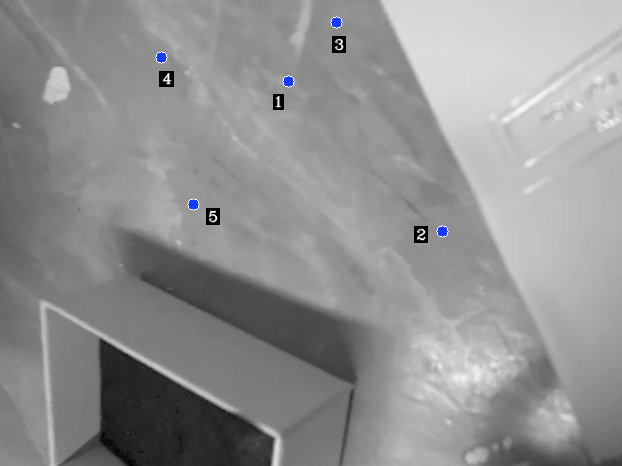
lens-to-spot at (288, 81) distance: 12.7 centimeters.
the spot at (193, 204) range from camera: 15.1 centimeters.
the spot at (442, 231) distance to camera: 11.0 centimeters.
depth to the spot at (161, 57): 15.0 centimeters.
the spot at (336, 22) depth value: 11.8 centimeters.
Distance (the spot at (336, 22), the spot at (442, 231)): 4.3 centimeters.
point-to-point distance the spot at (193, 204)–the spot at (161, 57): 3.3 centimeters.
